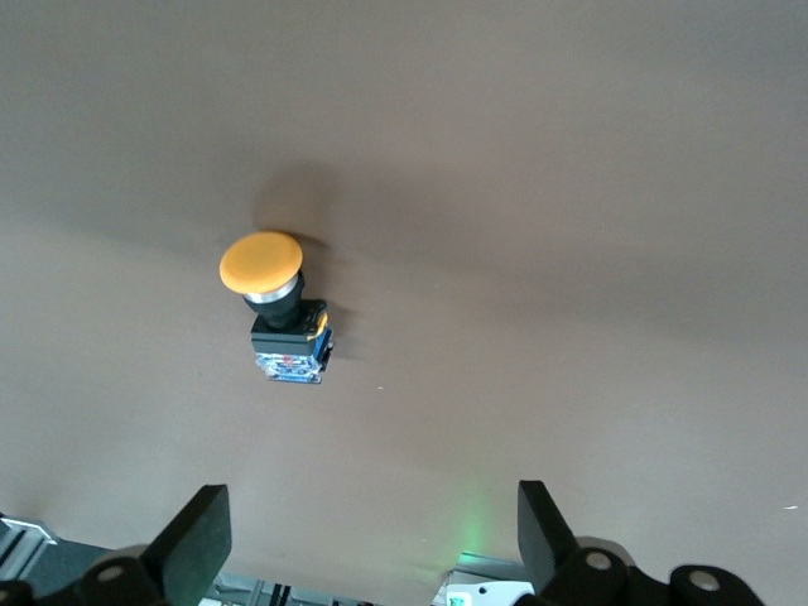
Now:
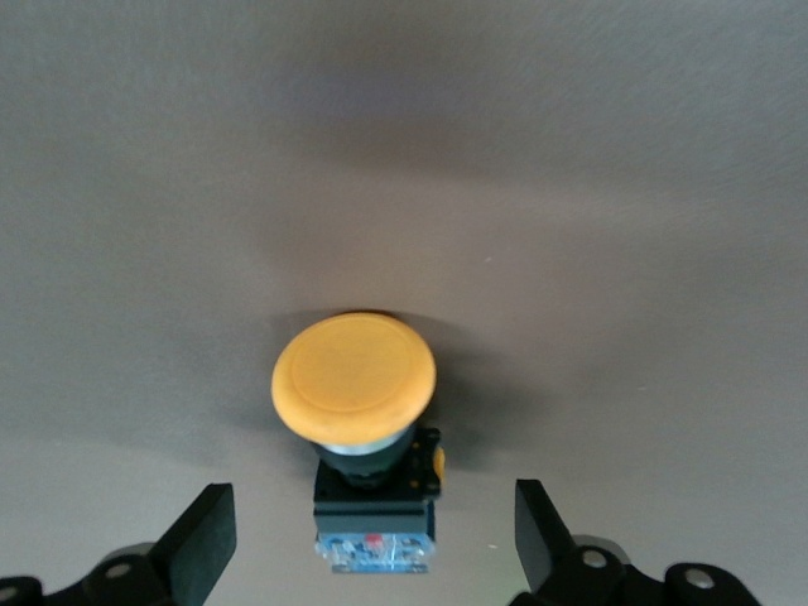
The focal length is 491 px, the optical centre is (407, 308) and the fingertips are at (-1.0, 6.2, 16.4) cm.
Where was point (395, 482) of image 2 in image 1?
[295, 326]
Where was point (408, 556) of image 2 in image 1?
[307, 371]
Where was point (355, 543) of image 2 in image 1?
[277, 361]
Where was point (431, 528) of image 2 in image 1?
[317, 356]
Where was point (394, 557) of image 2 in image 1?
[299, 372]
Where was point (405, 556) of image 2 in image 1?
[305, 371]
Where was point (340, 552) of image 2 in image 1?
[270, 366]
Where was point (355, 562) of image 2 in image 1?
[279, 374]
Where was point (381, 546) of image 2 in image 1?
[291, 364]
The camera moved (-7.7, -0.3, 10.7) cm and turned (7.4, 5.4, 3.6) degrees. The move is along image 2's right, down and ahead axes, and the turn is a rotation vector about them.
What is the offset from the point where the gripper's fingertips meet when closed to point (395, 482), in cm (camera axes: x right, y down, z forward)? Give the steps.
In image 1: (295, 326)
Lens distortion: small
Corrected for the turn = (295, 326) rotated by (-7.4, -5.4, -3.6) degrees = (247, 400)
Parallax in x = 247 - 395 = -148 px
Pixels from centre = 247 - 407 = -160 px
Depth = (focal length * move right - pixels from centre * move ahead) / parallax = (491 * (-7.7) - (-160) * 10.7) / (-148) = (-3780.7 - (-1712)) / (-148) = -2068.7 / (-148) = 14.0 cm
Right of the camera = (x - centre x) * depth / focal length = (395 - 407) * 14.0 / 491 = -0.3 cm
Down from the camera = (y - centre y) * depth / focal length = (482 - 308) * 14.0 / 491 = 5.0 cm
From the fingertips = (right, down, depth) - fingertips = (-0.3, 5.0, 14.0) - (-1.0, 6.2, 16.4) = (0.7, -1.2, -2.4) cm
Between the fingers? maybe
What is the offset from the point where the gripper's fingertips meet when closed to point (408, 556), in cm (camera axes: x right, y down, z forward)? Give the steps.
In image 1: (307, 371)
Lens distortion: small
Corrected for the turn = (307, 371) rotated by (-7.4, -5.4, -3.6) degrees = (261, 447)
Parallax in x = 261 - 408 = -147 px
Pixels from centre = 261 - 407 = -146 px
Depth = (focal length * move right - pixels from centre * move ahead) / parallax = (491 * (-7.7) - (-146) * 10.7) / (-147) = (-3780.7 - (-1562.2)) / (-147) = -2218.5 / (-147) = 15.1 cm
Right of the camera = (x - centre x) * depth / focal length = (408 - 407) * 15.1 / 491 = 0.0 cm
Down from the camera = (y - centre y) * depth / focal length = (556 - 308) * 15.1 / 491 = 7.6 cm
From the fingertips = (right, down, depth) - fingertips = (0.0, 7.6, 15.1) - (-1.0, 6.2, 16.4) = (1.0, 1.4, -1.3) cm
Between the fingers? maybe
